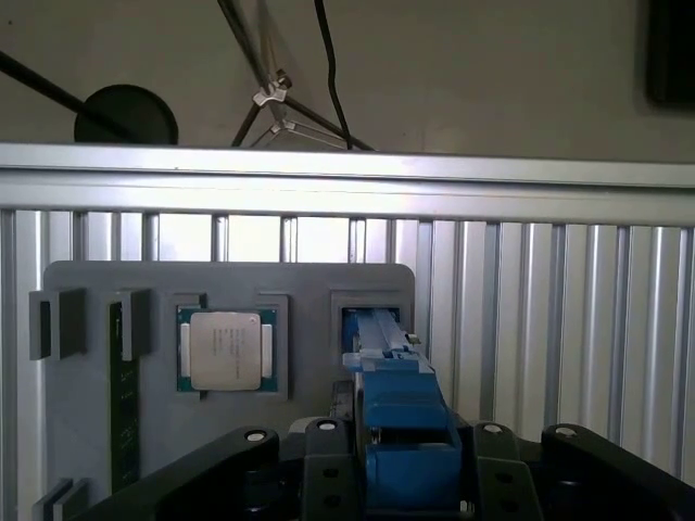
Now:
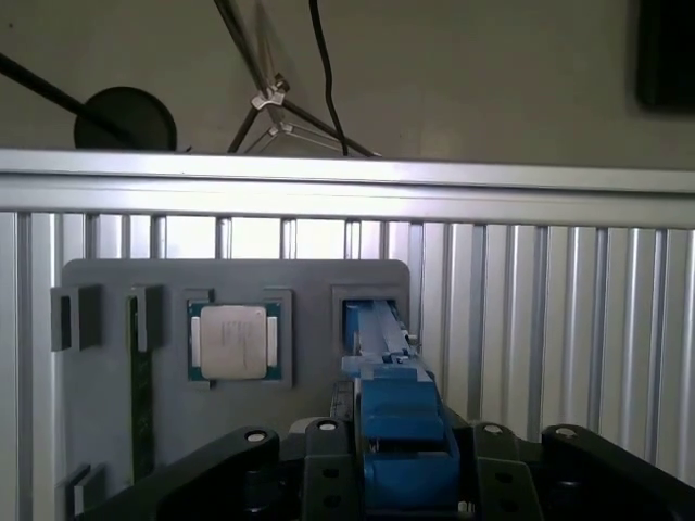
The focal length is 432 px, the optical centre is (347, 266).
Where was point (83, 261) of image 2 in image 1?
[67, 262]
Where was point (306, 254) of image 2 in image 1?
[307, 255]
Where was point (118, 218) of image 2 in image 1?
[108, 216]
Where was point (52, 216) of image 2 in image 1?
[38, 214]
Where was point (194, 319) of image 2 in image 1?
[184, 326]
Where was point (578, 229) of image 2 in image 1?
[597, 227]
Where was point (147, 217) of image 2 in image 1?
[138, 215]
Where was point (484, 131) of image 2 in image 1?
[490, 128]
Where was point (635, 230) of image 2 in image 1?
[659, 228]
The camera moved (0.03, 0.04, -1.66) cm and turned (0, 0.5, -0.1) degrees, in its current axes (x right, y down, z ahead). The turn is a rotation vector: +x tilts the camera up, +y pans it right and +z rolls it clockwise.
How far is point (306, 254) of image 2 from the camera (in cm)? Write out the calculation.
Same point in image 1: (307, 255)
Lens distortion: small
Corrected for the turn = (307, 255) rotated by (0, -0.5, 0.1) degrees = (303, 255)
Disparity in x = 303 - 306 = -3 px, too small to triangulate
Depth ~ 27.6 cm
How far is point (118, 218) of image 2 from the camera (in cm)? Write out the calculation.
Same point in image 1: (108, 216)
Lens distortion: small
Corrected for the turn = (108, 216) rotated by (0, -0.5, 0.1) degrees = (103, 215)
Disparity in x = 103 - 118 = -15 px
Pixels from centre = 103 - 347 = -244 px
Depth = (focal length * move right - pixels from centre * move ahead) / disparity = (432 * 0.03 - (-244) * (-1.66)) / (-15) = (12.96 - 405.04) / (-15) = -392.08 / (-15) = 26.1 cm
